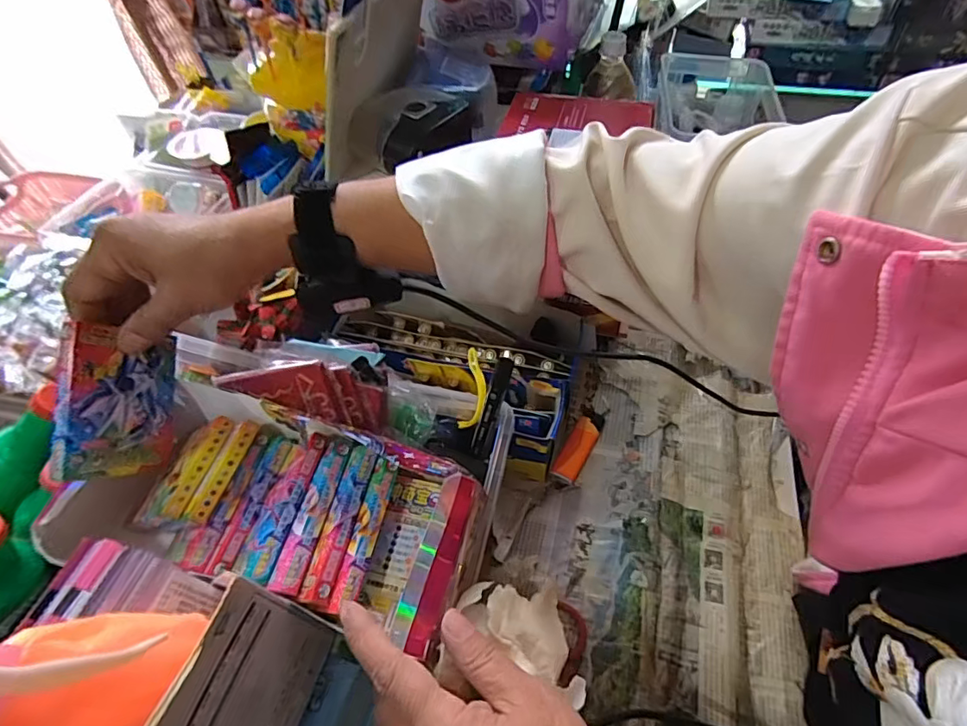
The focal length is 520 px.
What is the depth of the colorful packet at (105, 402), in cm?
32.2
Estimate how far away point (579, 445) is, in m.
0.523
